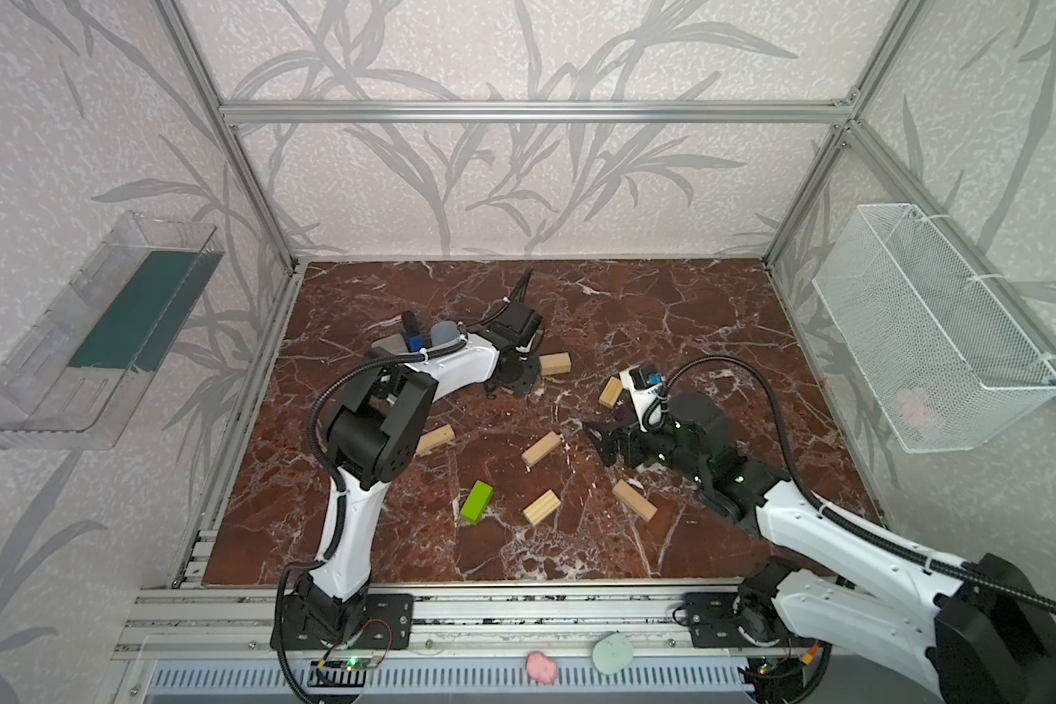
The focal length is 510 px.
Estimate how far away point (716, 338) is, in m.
1.099
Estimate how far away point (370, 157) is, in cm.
106.6
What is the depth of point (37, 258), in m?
0.617
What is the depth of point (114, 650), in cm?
73.2
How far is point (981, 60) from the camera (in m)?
0.733
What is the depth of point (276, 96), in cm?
96.1
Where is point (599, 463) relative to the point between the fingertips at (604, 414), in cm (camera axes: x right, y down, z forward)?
0.4, 10.4, 7.6
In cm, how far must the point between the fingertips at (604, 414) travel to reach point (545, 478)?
16.9
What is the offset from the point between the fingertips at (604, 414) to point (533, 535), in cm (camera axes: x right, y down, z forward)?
-11.7, 20.1, 0.1
